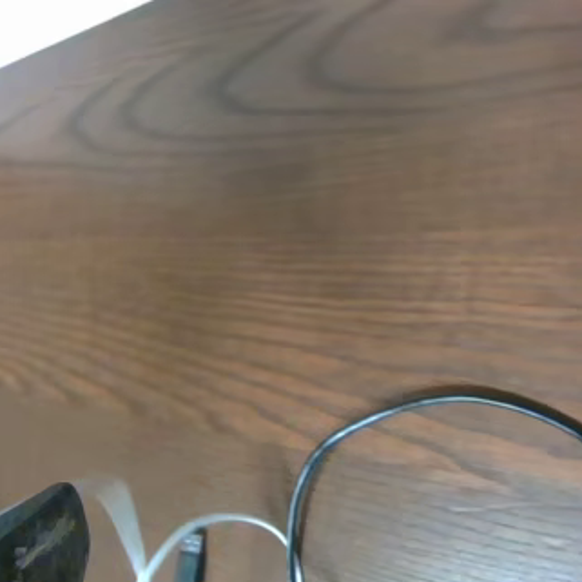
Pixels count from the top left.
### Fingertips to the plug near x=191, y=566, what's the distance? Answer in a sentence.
Right now, the plug near x=191, y=566 is 13 inches from the gripper tips.

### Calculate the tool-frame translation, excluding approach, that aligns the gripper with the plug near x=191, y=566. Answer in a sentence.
Aligning the claw with the plug near x=191, y=566 in gripper coordinates takes 4 inches to the left and 9 inches down.

